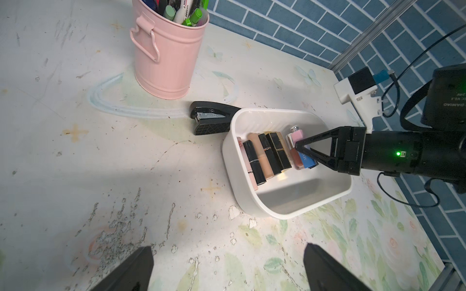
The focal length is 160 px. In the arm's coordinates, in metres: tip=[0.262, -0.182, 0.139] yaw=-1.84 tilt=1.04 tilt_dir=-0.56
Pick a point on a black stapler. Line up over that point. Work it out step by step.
Black stapler: pixel (212, 114)
Going straight down, the gripper lands at: (179, 249)
Gap right in the picture ≈ 0.023 m
Gap up in the picture ≈ 0.191 m
Picture right, in the arm's axes = (cos(yaw), sin(yaw)) = (cos(-1.84), sin(-1.84)) = (-0.266, -0.964)
Picture up, in the arm's axes = (-sin(yaw), cos(yaw)) = (0.964, -0.266)
Move = gap right × picture right + gap up × picture up = 0.023 × (-0.266, -0.964) + 0.191 × (0.964, -0.266) = (0.178, -0.073) m
Target = tip + move = (0.262, -0.182) + (0.178, -0.073) = (0.440, -0.255) m
Distance to move = √(0.178² + (-0.073)²) = 0.192 m
Already lined up (within 0.02 m)? 0.192 ≥ 0.02, so no
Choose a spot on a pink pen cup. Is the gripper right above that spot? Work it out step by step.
Pink pen cup: pixel (167, 43)
Going straight down, the gripper lands at: (179, 249)
Gap right in the picture ≈ -0.064 m
Gap up in the picture ≈ 0.209 m
Picture right, in the arm's axes = (cos(yaw), sin(yaw)) = (cos(-1.84), sin(-1.84)) = (-0.266, -0.964)
Picture up, in the arm's axes = (-sin(yaw), cos(yaw)) = (0.964, -0.266)
Move = gap right × picture right + gap up × picture up = -0.064 × (-0.266, -0.964) + 0.209 × (0.964, -0.266) = (0.218, 0.006) m
Target = tip + move = (0.262, -0.182) + (0.218, 0.006) = (0.480, -0.176) m
Distance to move = √(0.218² + 0.006²) = 0.218 m
Lined up (within 0.02 m)? 0.218 ≥ 0.02, so no
